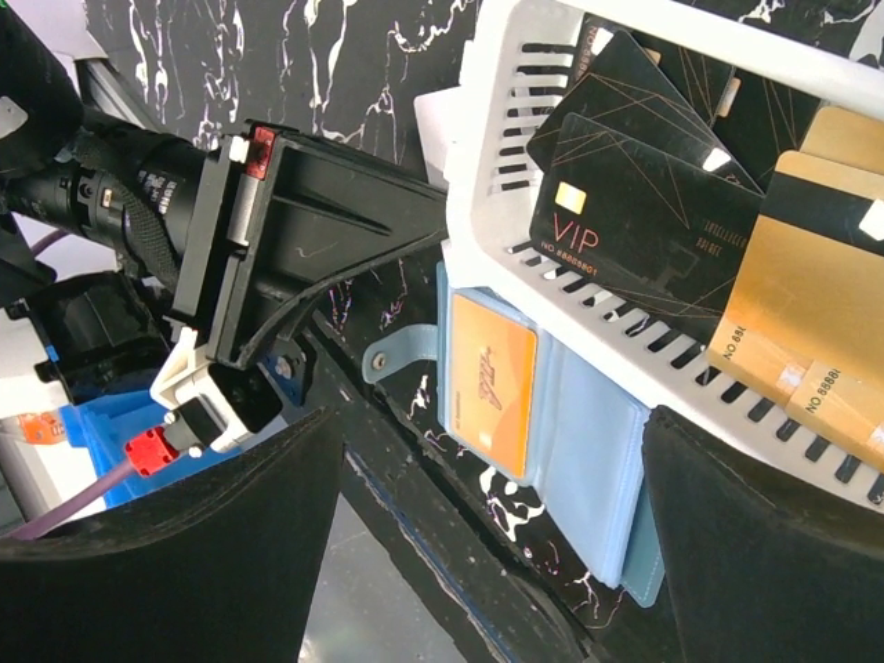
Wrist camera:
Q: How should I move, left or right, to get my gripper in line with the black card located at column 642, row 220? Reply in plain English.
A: To center on the black card located at column 642, row 220, the arm must translate right.
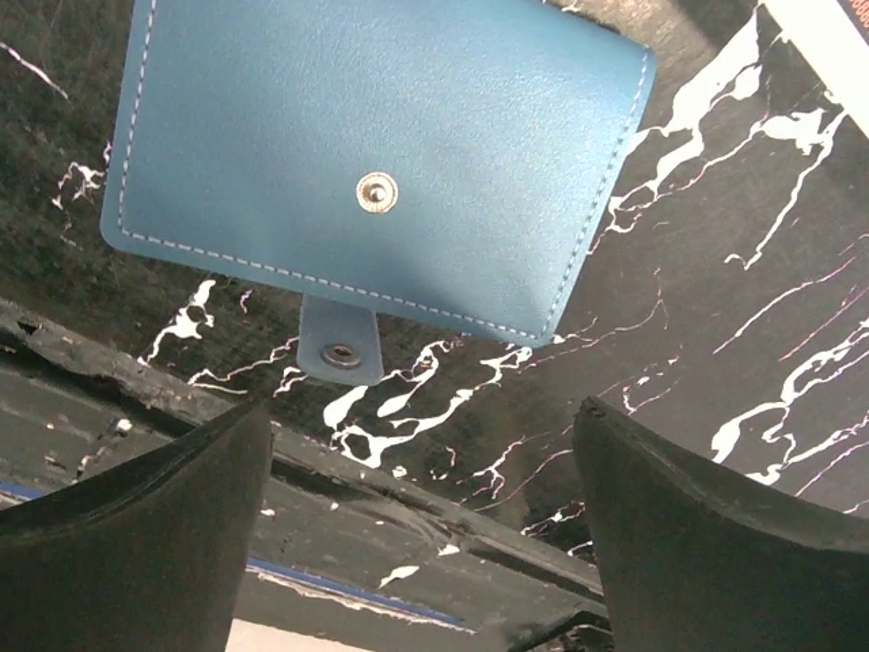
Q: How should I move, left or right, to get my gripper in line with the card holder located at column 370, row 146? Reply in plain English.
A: To center on the card holder located at column 370, row 146, the arm must translate left.
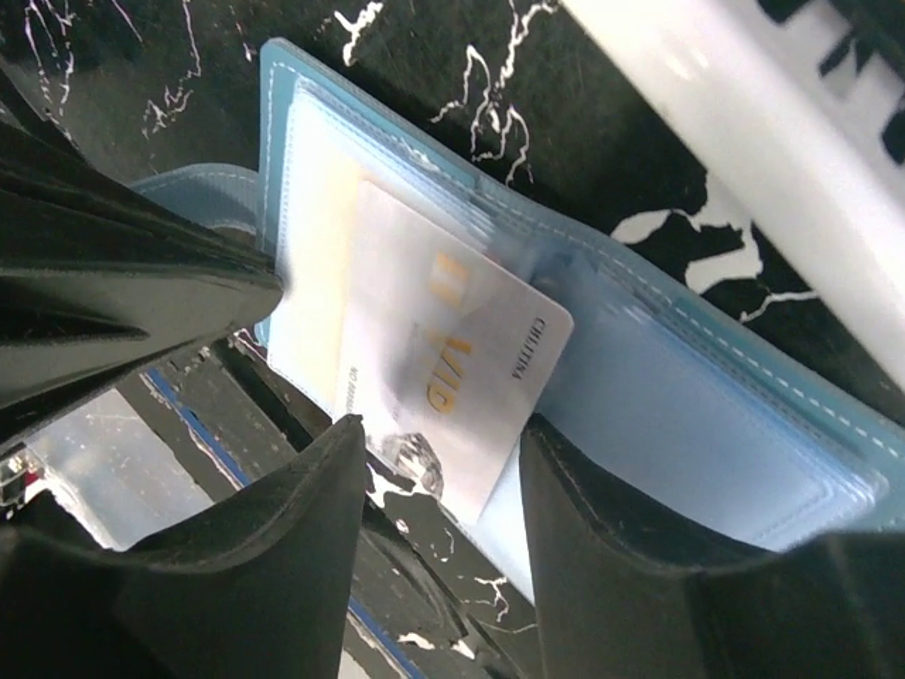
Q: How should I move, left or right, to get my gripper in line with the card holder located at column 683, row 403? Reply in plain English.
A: To center on the card holder located at column 683, row 403, the arm must translate right.
